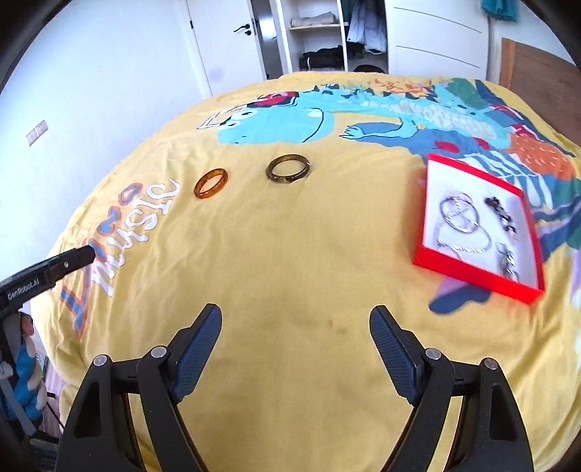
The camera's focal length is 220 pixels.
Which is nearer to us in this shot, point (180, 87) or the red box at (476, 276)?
red box at (476, 276)
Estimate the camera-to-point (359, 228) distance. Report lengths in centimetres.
28.0
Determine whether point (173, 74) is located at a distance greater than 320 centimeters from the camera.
no
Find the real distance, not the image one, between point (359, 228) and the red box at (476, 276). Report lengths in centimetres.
16.2
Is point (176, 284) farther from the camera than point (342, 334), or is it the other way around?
point (176, 284)
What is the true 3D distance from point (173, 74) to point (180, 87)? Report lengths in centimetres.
17.5
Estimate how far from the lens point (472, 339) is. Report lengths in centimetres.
16.8
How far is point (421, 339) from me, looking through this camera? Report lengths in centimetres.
18.4
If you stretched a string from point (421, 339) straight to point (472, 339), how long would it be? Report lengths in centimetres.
6.6
